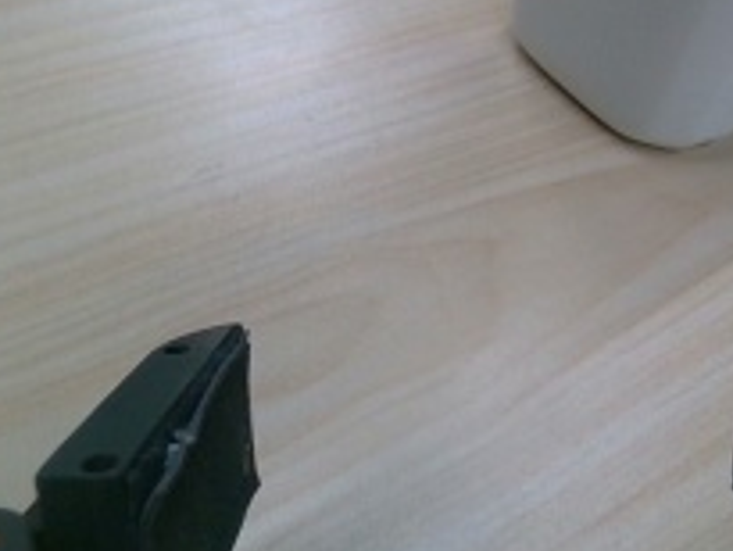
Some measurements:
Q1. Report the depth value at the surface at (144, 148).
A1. Approximately 186 millimeters

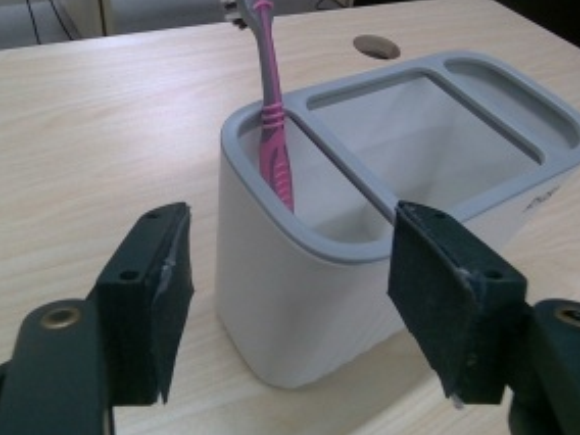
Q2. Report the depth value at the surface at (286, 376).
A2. Approximately 196 millimeters

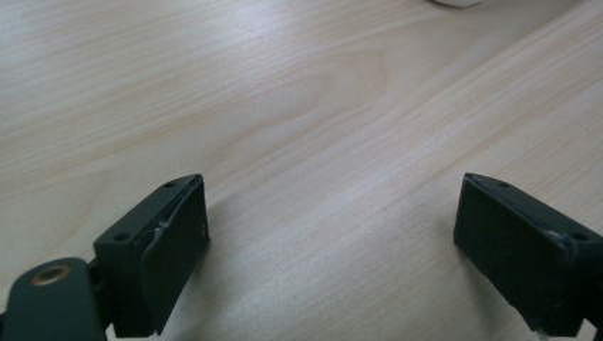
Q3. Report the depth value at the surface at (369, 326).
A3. Approximately 91 millimeters

